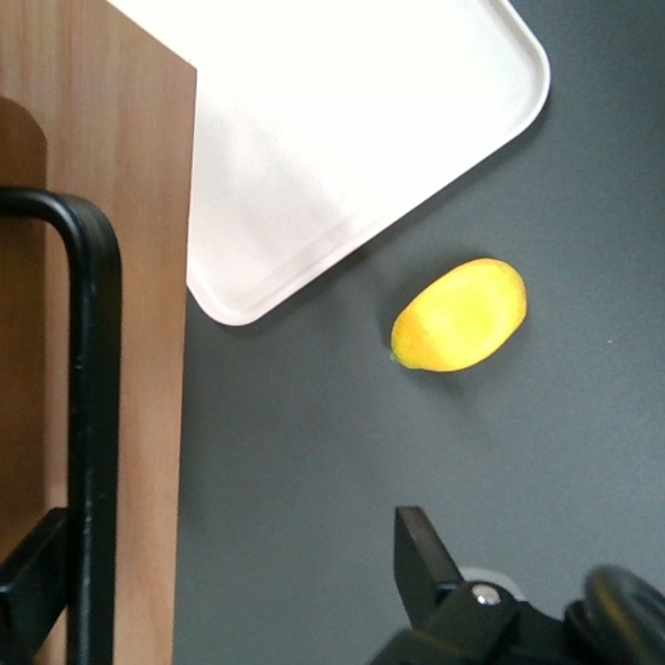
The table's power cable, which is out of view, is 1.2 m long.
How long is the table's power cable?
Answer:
1.2 m
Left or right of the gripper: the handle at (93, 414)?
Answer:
left
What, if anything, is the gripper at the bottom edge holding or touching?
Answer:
Nothing that can be seen
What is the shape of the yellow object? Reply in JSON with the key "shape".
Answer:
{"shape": "oval"}
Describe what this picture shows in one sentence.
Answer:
A yellow, mango-like fruit lies on a dark grey surface near a white tray, with a wooden object with a black handle on the left and part of a black gripper at the bottom.
